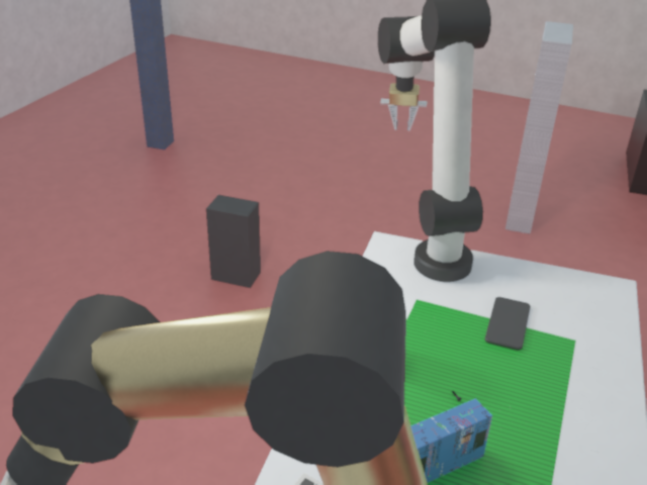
far object the box at pixel x=452, y=439 vs the phone at pixel x=507, y=323	the phone
measured depth of the surface at x=477, y=429	3.6 feet
estimated depth of the surface at x=451, y=182	4.7 feet
